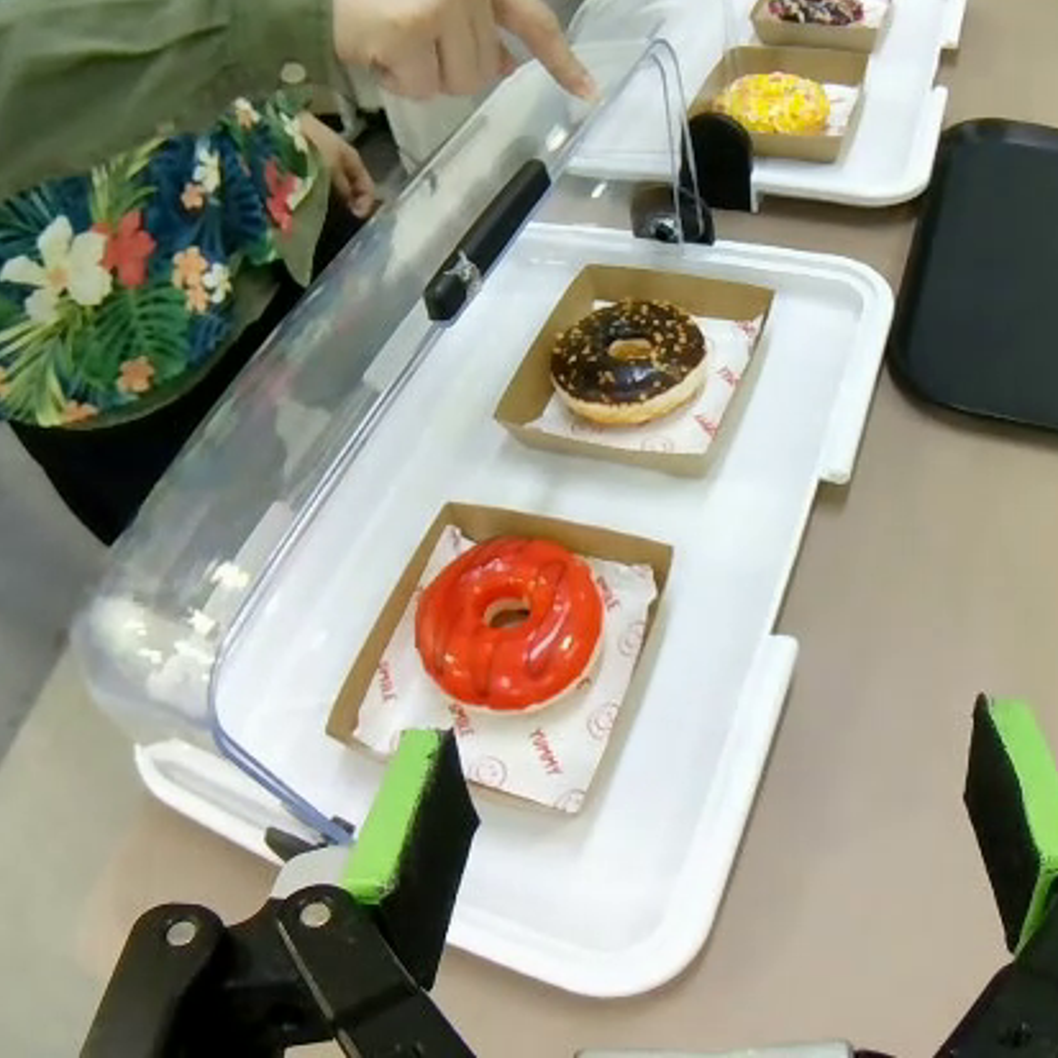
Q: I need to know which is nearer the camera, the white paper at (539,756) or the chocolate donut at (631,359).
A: the white paper
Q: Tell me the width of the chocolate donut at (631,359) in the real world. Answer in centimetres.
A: approx. 9.2 centimetres
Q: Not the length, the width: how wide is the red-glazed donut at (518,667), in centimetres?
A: approx. 8.8 centimetres
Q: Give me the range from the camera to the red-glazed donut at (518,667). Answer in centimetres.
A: approx. 41.5 centimetres
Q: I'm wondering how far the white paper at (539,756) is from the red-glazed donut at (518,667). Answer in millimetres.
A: approx. 45 millimetres
